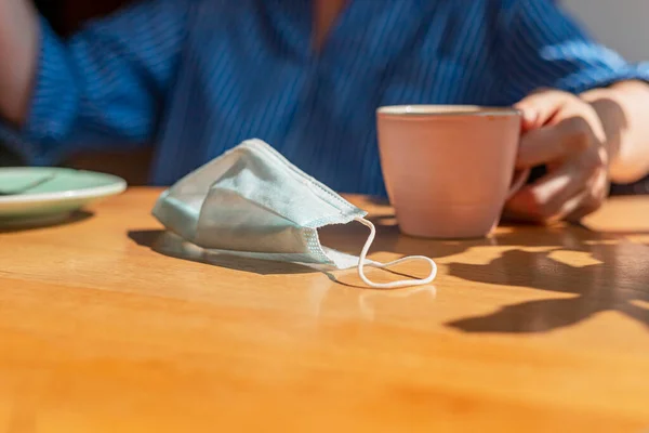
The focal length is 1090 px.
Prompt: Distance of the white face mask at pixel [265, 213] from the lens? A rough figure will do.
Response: about 61 centimetres

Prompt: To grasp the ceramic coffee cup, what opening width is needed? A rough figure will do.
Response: about 9 centimetres

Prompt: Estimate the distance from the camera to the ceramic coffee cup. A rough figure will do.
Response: about 66 centimetres

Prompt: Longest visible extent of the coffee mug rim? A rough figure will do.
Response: about 9 centimetres

